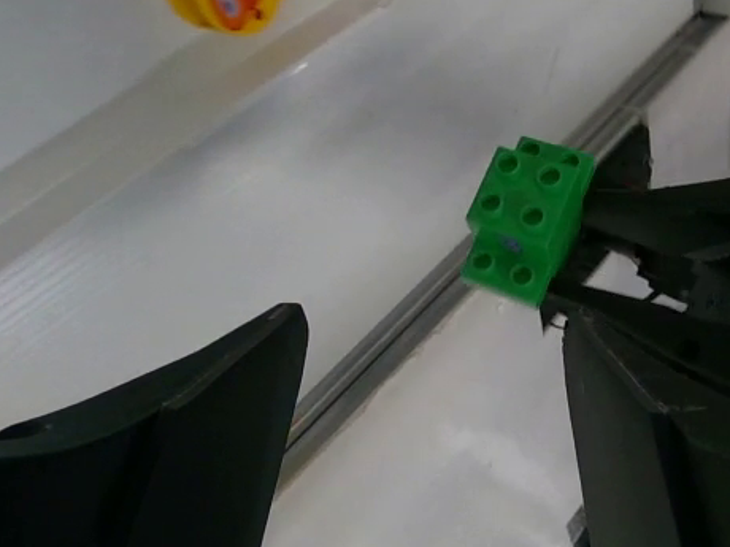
Guess the length of the green lego located at (526, 213). Report lengths in m. Digits only.
0.063
Roughly how far is the white tray located at (113, 86) from the green lego located at (526, 213) in the actual scene? Report lengths in m. Digits only.
0.183
